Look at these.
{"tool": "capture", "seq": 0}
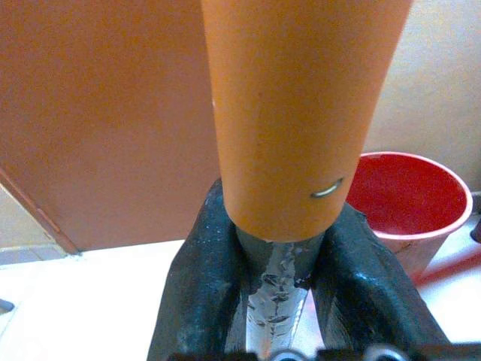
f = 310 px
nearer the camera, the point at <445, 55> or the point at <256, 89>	the point at <256, 89>
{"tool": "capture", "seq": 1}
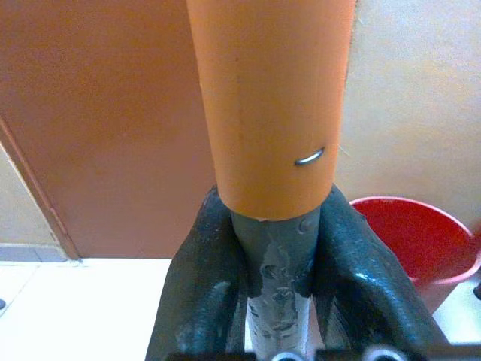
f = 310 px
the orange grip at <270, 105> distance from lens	0.057 m
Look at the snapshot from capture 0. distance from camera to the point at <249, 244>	0.067 m
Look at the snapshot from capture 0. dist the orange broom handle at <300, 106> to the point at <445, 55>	0.723 m
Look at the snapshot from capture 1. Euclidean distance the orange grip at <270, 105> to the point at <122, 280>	1.011 m
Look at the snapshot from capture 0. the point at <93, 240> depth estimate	0.988 m
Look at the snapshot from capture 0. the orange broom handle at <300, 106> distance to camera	0.051 m
